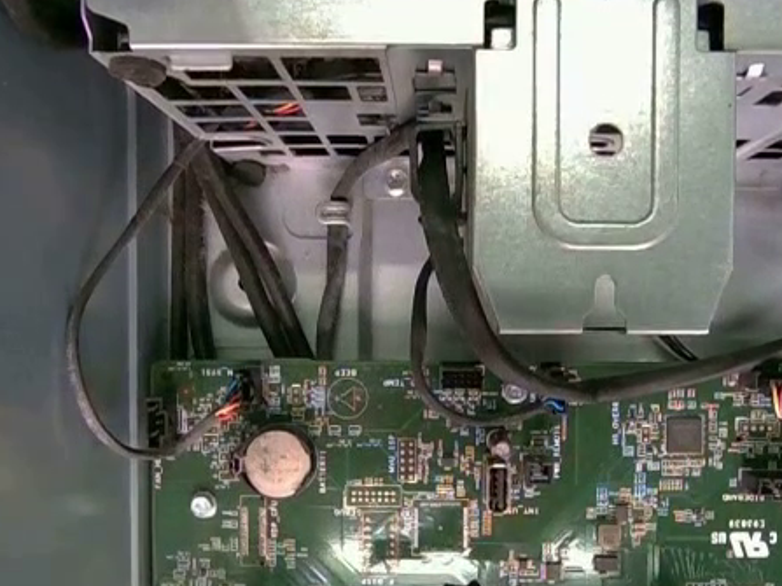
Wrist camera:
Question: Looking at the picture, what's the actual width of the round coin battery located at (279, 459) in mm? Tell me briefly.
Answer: roughly 22 mm

